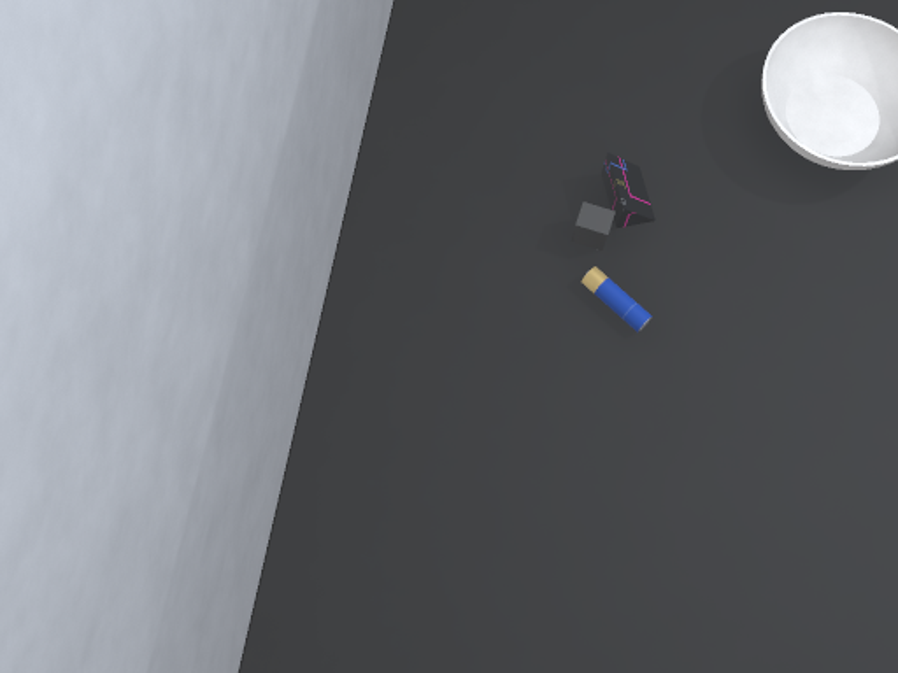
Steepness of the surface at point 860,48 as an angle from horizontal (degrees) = 53
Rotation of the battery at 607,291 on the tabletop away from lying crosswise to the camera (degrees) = 45
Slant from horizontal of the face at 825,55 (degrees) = 47
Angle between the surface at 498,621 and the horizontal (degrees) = 0
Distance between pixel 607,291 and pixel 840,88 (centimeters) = 30.4
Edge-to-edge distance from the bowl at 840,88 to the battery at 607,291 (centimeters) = 19.2
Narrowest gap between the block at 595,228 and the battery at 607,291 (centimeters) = 2.1
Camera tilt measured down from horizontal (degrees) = 71
